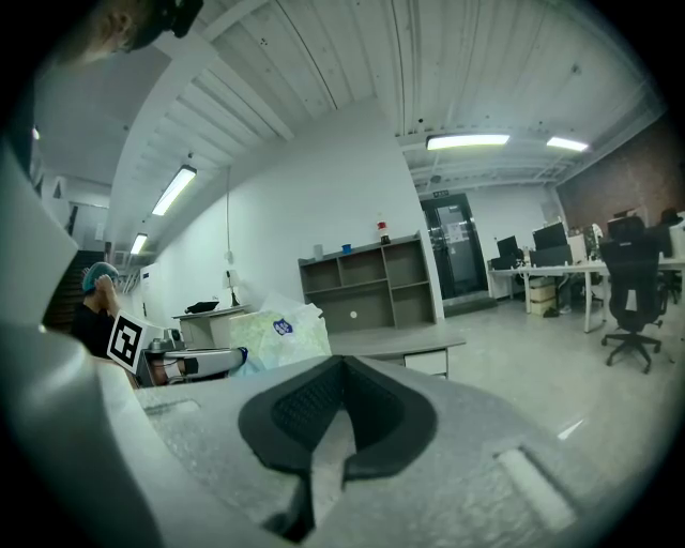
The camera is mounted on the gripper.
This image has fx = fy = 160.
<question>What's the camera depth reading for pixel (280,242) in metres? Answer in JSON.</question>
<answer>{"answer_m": 1.39}</answer>
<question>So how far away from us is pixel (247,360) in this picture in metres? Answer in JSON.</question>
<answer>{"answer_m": 0.18}</answer>
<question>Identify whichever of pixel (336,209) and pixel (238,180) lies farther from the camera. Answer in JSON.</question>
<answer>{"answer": "pixel (238,180)"}</answer>
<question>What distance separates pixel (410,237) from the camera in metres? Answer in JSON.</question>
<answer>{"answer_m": 1.07}</answer>
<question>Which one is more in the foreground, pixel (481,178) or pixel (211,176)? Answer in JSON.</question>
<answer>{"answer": "pixel (211,176)"}</answer>
